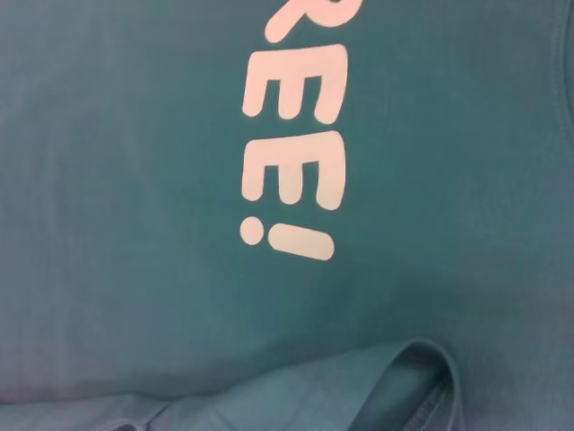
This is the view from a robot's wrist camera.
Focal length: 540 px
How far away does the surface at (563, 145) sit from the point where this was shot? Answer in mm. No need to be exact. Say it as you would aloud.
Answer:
one hundred ninety-four millimetres
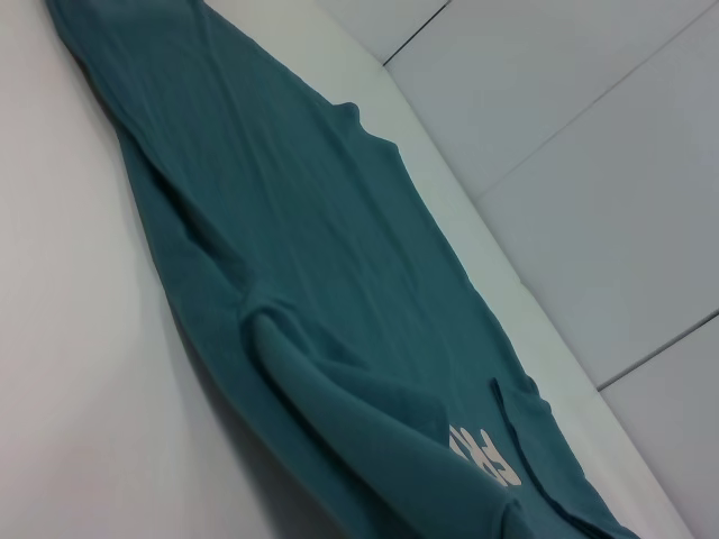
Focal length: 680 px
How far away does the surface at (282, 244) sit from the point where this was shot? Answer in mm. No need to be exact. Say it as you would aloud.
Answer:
four hundred forty-four millimetres
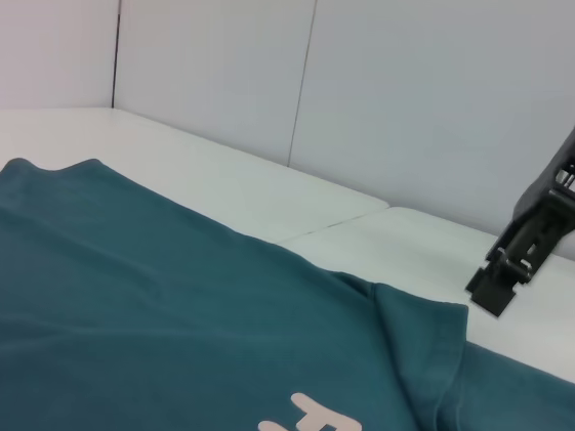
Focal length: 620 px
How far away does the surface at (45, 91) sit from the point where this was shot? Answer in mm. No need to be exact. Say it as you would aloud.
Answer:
one thousand fourteen millimetres
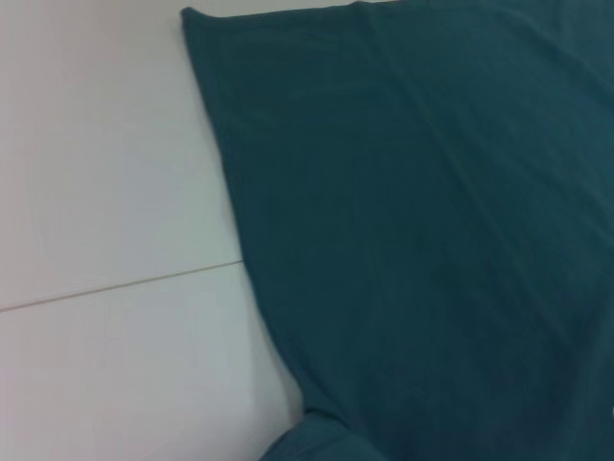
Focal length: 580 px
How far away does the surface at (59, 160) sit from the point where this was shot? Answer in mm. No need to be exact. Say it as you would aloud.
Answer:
four hundred twenty-five millimetres
